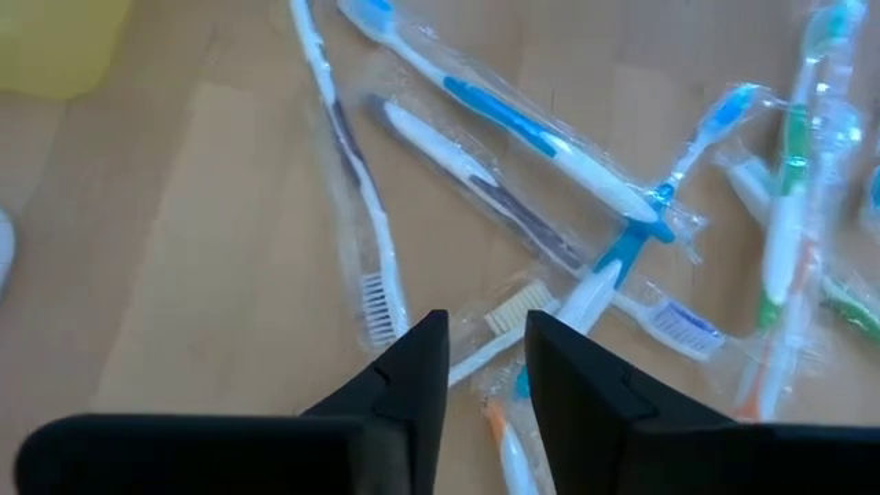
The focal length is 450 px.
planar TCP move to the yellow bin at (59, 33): Left 17.5 cm, then up 7.9 cm
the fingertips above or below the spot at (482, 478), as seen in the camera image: Above
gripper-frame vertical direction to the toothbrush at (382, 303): Down
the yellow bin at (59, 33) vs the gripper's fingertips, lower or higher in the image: Higher
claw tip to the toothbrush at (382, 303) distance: 7.7 cm
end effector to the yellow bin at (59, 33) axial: 11.2 cm
